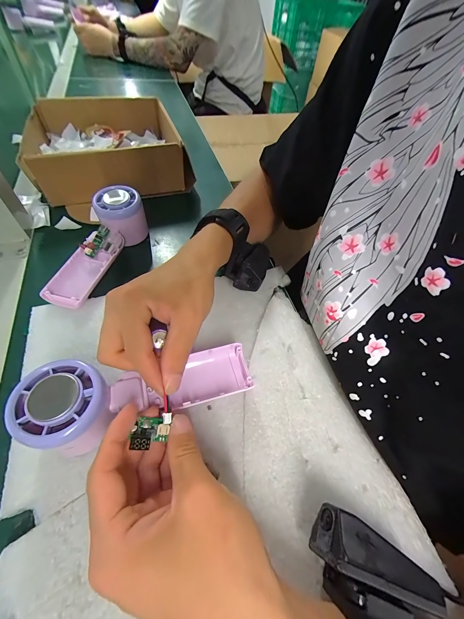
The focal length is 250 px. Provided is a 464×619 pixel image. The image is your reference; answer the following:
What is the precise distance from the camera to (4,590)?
15.2 cm

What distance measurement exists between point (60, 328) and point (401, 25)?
351 mm

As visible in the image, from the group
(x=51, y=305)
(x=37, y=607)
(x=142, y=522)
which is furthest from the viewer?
(x=51, y=305)

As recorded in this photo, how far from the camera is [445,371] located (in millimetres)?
162

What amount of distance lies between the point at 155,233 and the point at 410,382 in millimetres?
335

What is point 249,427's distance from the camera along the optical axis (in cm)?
21.2

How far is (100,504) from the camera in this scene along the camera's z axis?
0.13 meters

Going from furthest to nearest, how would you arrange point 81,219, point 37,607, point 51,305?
point 81,219
point 51,305
point 37,607

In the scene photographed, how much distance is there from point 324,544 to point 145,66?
1.20m

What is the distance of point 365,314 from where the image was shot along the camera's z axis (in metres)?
0.21

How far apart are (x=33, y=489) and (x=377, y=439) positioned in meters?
0.26

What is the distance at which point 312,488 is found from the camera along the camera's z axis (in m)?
0.19

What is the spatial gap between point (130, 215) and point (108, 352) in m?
0.19

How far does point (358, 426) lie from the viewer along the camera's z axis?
0.724 ft

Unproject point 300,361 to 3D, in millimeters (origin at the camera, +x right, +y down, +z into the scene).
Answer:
(66, 51, 247)

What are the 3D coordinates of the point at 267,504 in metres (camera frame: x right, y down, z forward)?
(0.026, 0.142, 0.184)

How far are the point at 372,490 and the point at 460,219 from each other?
0.20 meters

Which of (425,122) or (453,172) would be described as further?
(425,122)

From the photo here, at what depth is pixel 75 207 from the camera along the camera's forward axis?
37.5cm

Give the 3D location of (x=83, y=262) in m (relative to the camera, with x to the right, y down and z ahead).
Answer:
(-0.172, -0.055, 0.292)

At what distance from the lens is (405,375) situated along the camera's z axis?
0.618 ft

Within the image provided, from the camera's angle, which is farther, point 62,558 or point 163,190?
point 163,190

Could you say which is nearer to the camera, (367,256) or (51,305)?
(367,256)
